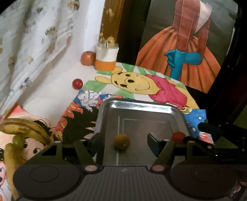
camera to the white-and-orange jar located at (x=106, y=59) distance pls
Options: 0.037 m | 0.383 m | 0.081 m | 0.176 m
0.383 m
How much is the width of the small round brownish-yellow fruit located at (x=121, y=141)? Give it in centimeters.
2.8 cm
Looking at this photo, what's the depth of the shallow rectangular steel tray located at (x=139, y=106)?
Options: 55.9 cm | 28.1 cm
28.1 cm
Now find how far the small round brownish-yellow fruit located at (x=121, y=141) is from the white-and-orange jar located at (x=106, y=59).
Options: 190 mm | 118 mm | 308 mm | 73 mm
308 mm
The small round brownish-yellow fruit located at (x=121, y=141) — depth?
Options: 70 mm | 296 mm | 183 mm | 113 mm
183 mm
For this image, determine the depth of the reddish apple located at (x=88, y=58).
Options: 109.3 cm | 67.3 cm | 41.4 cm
41.4 cm
